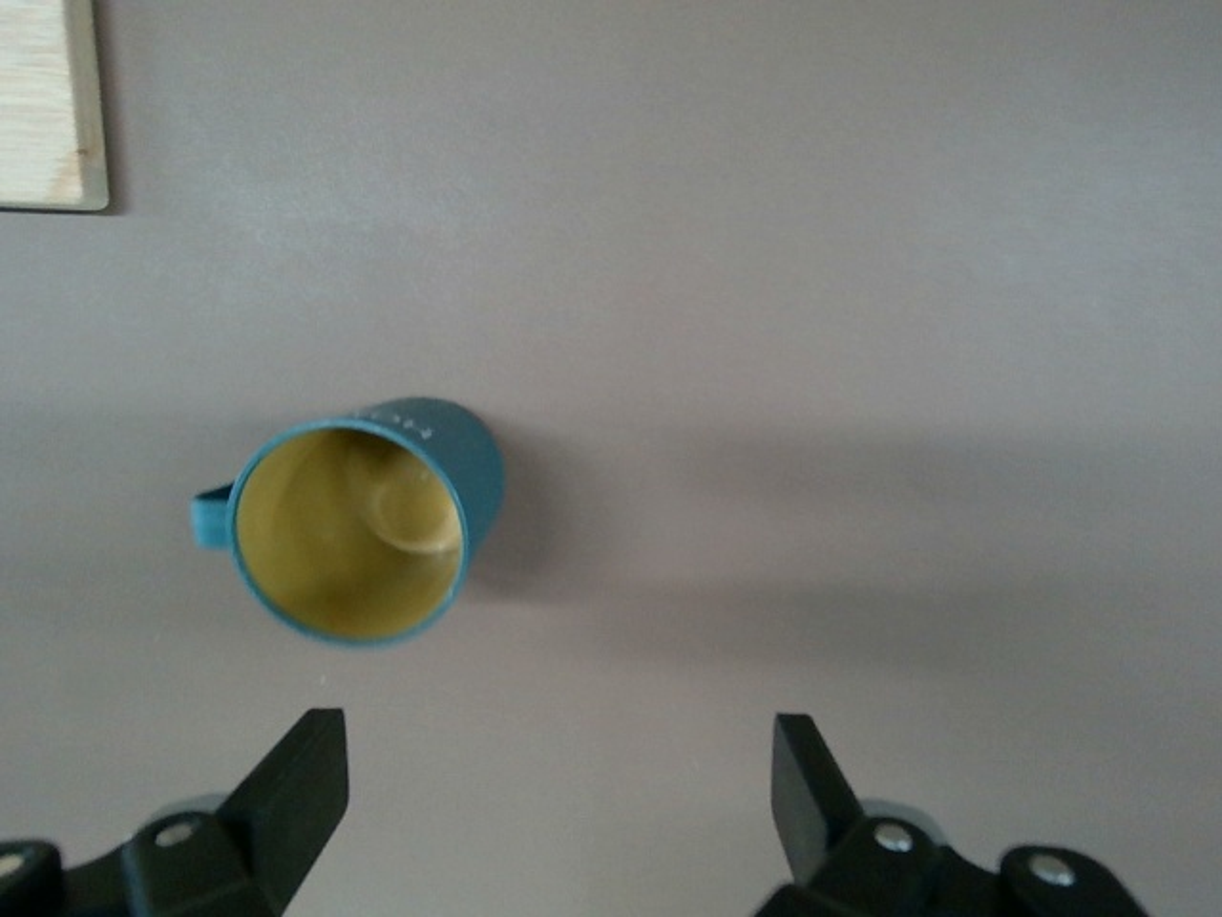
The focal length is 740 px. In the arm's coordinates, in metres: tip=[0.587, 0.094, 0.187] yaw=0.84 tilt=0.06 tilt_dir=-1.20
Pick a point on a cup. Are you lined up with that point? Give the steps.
Cup: at (354, 524)
Where the gripper would land: (599, 520)
Error right in the image ≈ -0.115 m
Error up in the image ≈ 0.001 m
Image right, in the arm's axes = (cos(yaw), sin(yaw)) = (cos(0.84), sin(0.84)) = (0.667, 0.745)
Image up, in the arm's axes = (-sin(yaw), cos(yaw)) = (-0.745, 0.667)
Move = error right × image right + error up × image up = -0.115 × (0.667, 0.745) + 0.001 × (-0.745, 0.667) = (-0.077, -0.085) m
Goal = tip + move = (0.587, 0.094) + (-0.077, -0.085) = (0.510, 0.009) m
Length of the move = √((-0.077)² + (-0.085)²) = 0.115 m
Lined up (within 0.02 m)? 0.115 ≥ 0.02, so no
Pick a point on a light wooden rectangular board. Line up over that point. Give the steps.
Light wooden rectangular board: at (52, 151)
Where the gripper would land: (599, 520)
Error right in the image ≈ -0.229 m
Error up in the image ≈ 0.165 m
Image right, in the arm's axes = (cos(yaw), sin(yaw)) = (cos(0.84), sin(0.84)) = (0.667, 0.745)
Image up, in the arm's axes = (-sin(yaw), cos(yaw)) = (-0.745, 0.667)
Move = error right × image right + error up × image up = -0.229 × (0.667, 0.745) + 0.165 × (-0.745, 0.667) = (-0.276, -0.061) m
Goal = tip + move = (0.587, 0.094) + (-0.276, -0.061) = (0.311, 0.033) m
Length of the move = √((-0.276)² + (-0.061)²) = 0.283 m
Lined up before the move (within 0.02 m)? 0.283 ≥ 0.02, so no
